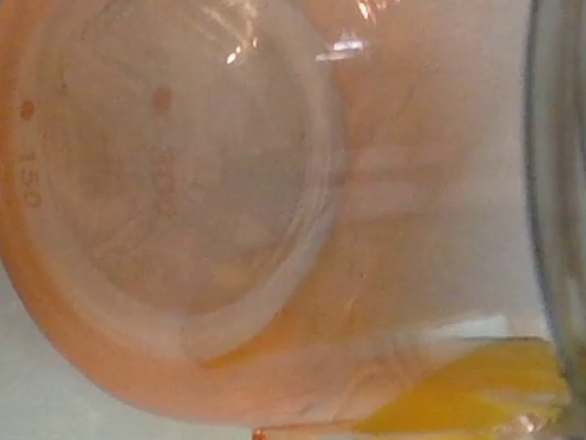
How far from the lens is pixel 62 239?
116 millimetres

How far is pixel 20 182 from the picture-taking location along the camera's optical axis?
0.356ft

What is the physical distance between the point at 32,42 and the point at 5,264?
38mm

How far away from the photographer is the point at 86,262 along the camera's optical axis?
0.395 ft

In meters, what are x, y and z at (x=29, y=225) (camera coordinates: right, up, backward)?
(-0.046, -0.001, -0.110)

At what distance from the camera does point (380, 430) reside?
0.430 feet

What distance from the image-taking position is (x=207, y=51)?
0.454ft

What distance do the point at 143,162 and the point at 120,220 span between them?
0.01 meters

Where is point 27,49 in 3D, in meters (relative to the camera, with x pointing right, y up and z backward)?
(-0.045, 0.029, -0.109)

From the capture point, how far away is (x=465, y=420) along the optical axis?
12.4 cm

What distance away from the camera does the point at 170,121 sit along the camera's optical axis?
132 millimetres

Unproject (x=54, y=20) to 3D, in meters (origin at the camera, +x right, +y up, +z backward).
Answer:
(-0.042, 0.035, -0.112)

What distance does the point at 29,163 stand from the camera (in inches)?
4.32

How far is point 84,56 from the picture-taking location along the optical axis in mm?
117
